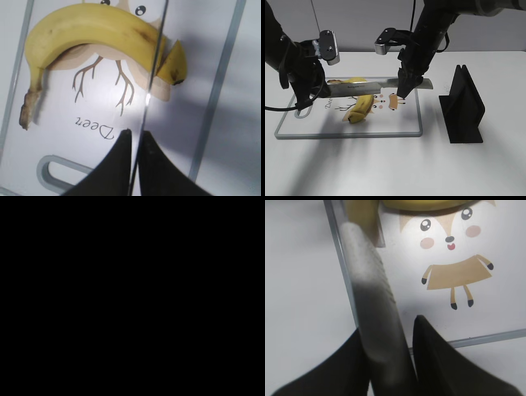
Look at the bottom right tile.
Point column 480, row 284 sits 19 cm from the camera.
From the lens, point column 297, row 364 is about 24 cm away.
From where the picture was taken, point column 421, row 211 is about 19 cm away.
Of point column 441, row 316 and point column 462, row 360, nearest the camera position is point column 462, row 360.
